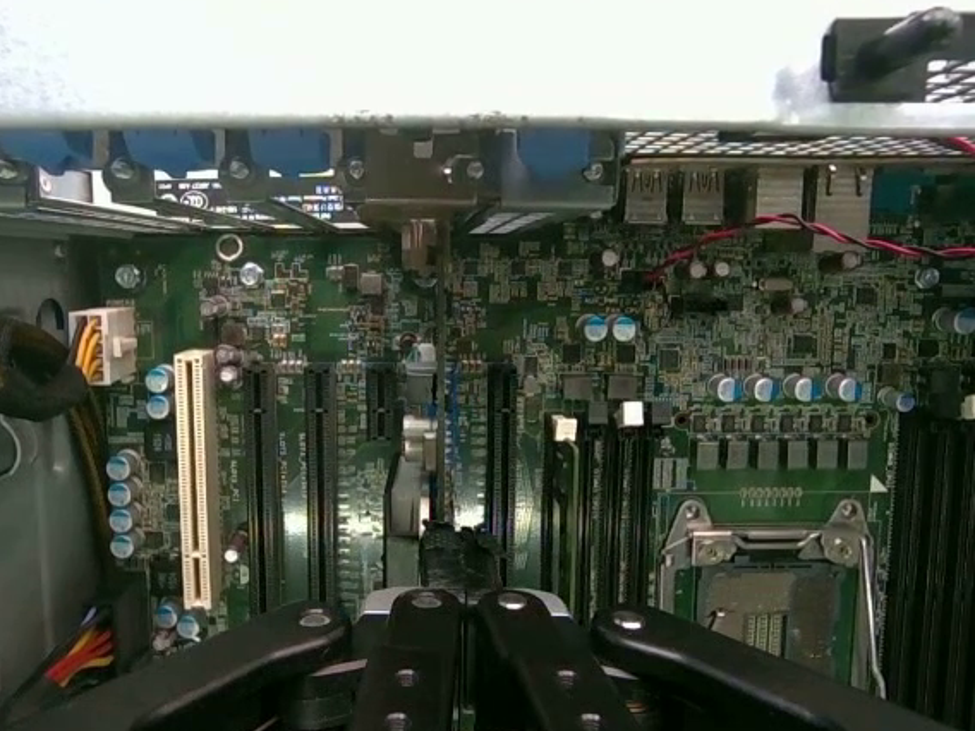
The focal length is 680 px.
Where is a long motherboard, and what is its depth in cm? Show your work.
Location: (675, 440)
Opposite edges: (139, 372), (909, 437)
Span in the image = √((909 − 139)² + (437 − 372)²) = 773 px
Real span ≈ 26.6 cm
Distance = focal length × real span ÷ span in the image = 680 × 26.6 ÷ 773 = 23.4 cm
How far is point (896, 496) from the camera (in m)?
0.23
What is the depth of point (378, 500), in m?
0.23
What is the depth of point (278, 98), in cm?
7.5
